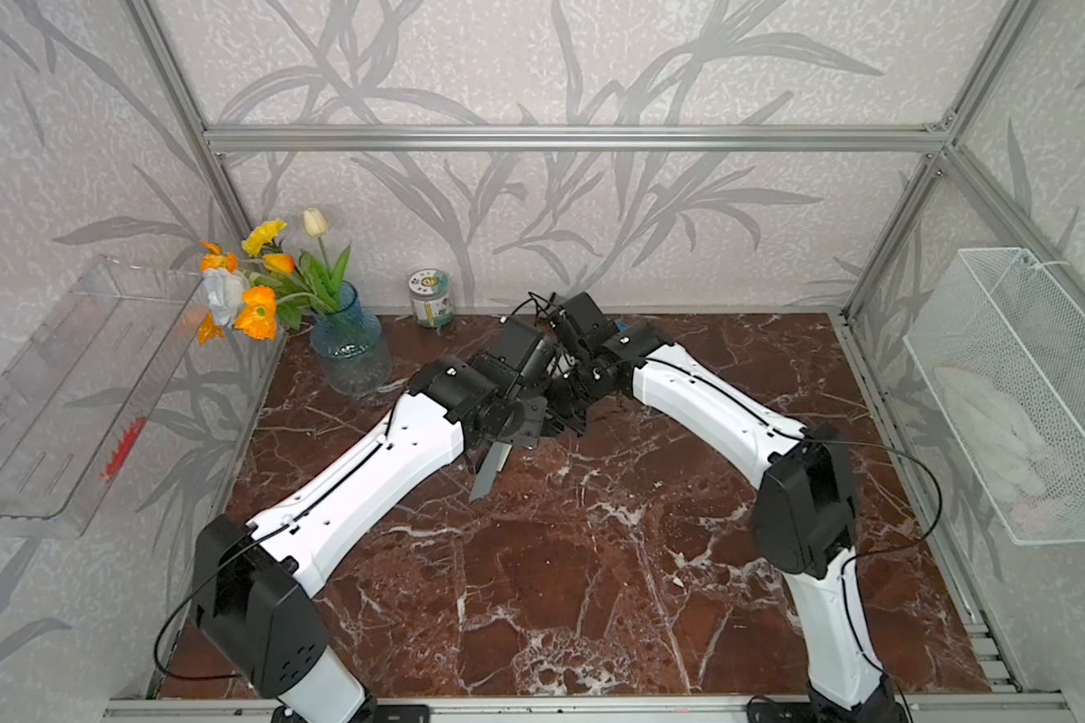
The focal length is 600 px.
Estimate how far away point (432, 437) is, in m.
0.515
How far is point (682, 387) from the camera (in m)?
0.623
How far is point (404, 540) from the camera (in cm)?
92.6
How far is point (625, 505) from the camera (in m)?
0.962
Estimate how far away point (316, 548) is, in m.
0.440
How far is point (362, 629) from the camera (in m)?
0.839
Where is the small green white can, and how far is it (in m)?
(433, 304), 1.169 m
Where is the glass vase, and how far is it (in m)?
(348, 342), 1.021 m
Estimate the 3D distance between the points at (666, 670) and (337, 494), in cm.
56.3
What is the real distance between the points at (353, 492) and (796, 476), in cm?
37.7
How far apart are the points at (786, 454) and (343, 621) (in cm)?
65.1
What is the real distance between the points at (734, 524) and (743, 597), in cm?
11.4
